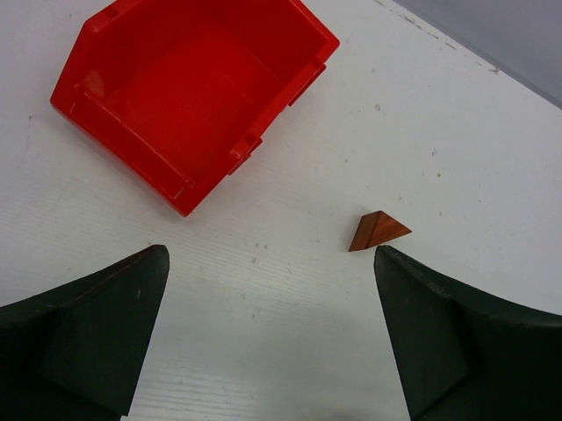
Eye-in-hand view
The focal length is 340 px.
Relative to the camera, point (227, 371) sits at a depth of 10.5 inches.
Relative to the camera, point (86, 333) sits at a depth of 3.5 inches.
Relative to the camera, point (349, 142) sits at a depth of 14.1 inches.
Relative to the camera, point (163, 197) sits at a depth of 9.7 inches.
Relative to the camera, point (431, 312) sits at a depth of 3.7 inches.
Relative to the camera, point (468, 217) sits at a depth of 16.1 inches.
